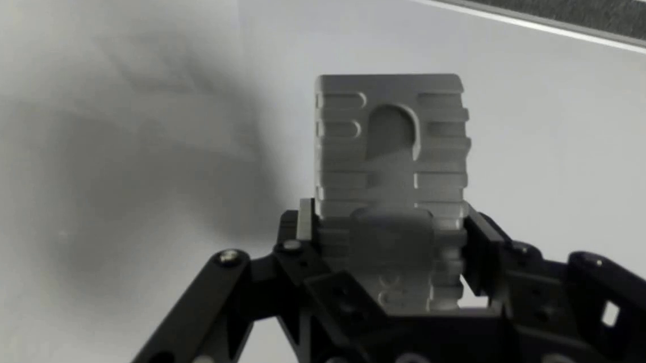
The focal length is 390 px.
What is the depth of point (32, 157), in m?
0.38
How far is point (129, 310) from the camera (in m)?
0.32
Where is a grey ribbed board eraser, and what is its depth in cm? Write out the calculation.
Position in the image: (392, 142)
Endpoints: (315, 194), (462, 194)
Size in pixels = 462 - 315 = 147 px
True size ≈ 5.3 cm
Depth = focal length × true size / size in pixels = 390 × 5.3 / 147 = 14.1 cm
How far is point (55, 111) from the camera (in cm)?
40.8
